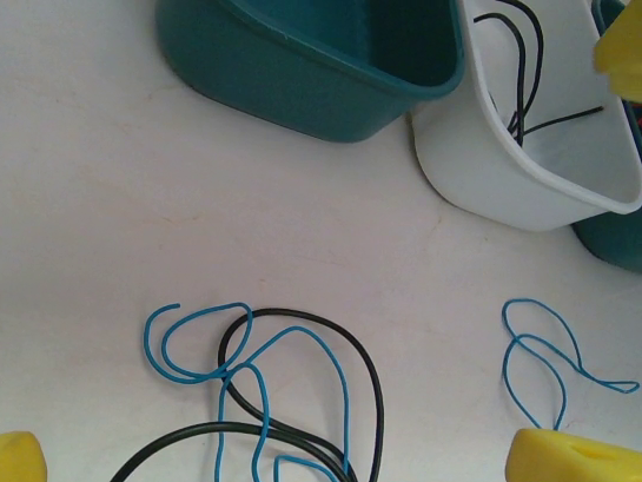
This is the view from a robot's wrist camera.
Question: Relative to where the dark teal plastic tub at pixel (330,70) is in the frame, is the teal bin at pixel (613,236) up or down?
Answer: Down.

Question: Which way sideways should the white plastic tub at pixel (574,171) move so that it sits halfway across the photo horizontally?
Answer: Left.

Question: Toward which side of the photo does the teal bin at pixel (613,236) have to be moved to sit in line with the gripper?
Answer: Left.

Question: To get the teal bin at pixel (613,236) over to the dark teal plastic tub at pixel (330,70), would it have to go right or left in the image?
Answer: Left.

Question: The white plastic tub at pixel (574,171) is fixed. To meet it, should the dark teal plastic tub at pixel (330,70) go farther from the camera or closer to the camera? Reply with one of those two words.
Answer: Farther.

